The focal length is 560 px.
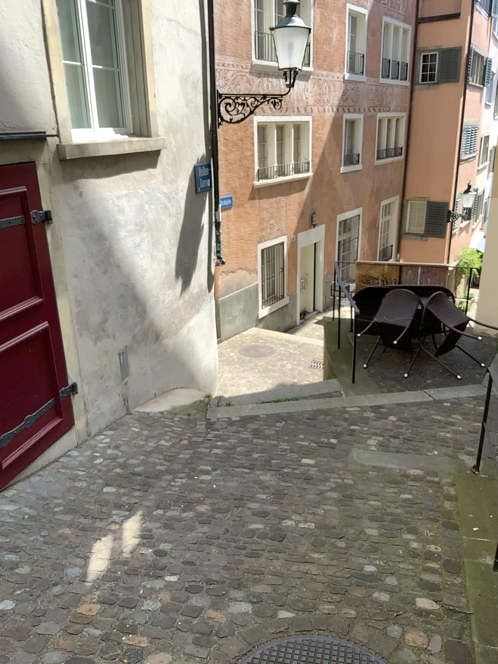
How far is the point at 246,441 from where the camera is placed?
459cm

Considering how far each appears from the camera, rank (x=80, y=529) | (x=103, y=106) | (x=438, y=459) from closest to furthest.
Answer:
(x=80, y=529) < (x=438, y=459) < (x=103, y=106)

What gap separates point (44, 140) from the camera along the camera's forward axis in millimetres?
3604

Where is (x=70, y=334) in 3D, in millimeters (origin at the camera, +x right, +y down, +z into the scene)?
(-1296, 33, 4004)

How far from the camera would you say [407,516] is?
330 centimetres

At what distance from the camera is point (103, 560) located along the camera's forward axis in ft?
9.26

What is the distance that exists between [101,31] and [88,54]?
271mm

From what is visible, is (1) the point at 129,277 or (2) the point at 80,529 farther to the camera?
(1) the point at 129,277

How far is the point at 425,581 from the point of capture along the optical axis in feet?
8.78

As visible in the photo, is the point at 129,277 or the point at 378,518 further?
the point at 129,277

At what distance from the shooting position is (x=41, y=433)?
382cm

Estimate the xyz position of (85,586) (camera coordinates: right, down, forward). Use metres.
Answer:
(-0.77, 1.20, 2.61)

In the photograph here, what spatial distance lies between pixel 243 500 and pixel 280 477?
0.44 meters

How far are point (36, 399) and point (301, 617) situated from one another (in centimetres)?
227

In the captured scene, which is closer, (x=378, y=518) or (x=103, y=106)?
(x=378, y=518)

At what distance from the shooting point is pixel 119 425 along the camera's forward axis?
15.6 ft

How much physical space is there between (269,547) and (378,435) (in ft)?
6.77

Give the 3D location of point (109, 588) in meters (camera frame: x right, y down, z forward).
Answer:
(-0.66, 1.21, 2.59)

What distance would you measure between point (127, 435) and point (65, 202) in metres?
1.90

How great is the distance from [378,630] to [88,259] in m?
3.14

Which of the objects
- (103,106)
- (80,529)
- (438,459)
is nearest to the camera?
(80,529)

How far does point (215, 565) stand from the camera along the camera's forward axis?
2779mm

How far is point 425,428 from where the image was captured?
4.96 m
